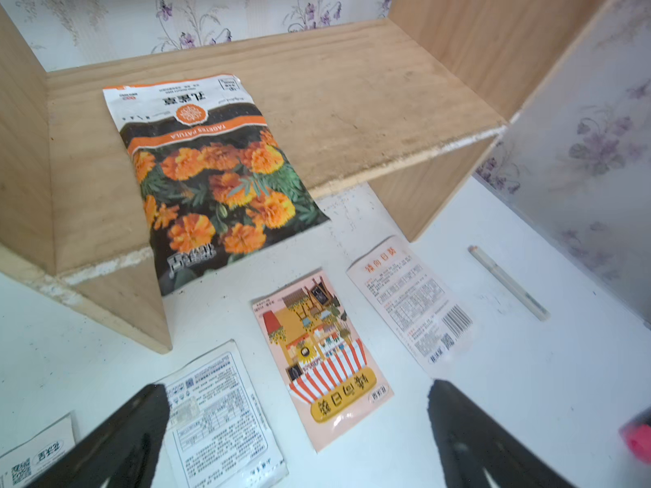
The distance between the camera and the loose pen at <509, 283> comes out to 0.45 m.
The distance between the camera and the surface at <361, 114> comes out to 0.25 m.
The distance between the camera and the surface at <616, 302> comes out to 0.47 m.
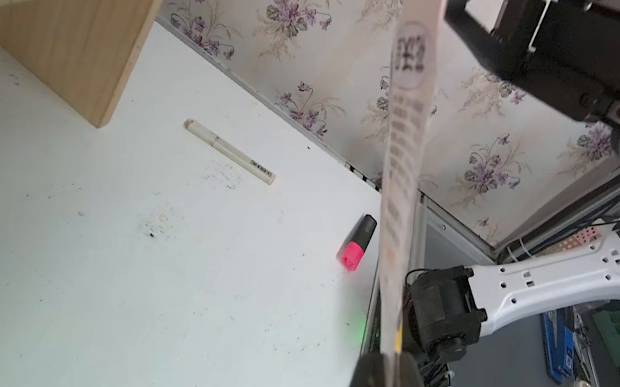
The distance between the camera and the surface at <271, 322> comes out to 0.49 m.
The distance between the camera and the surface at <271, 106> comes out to 0.77 m.
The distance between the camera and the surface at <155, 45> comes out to 0.61 m.
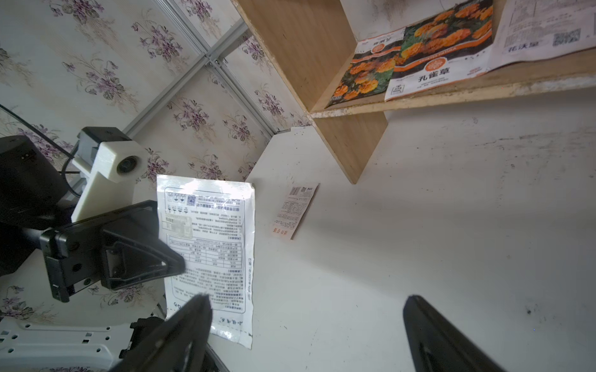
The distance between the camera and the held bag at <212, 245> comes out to 0.20 m.
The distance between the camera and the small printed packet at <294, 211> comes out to 0.60 m.
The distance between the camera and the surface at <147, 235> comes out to 0.22 m.
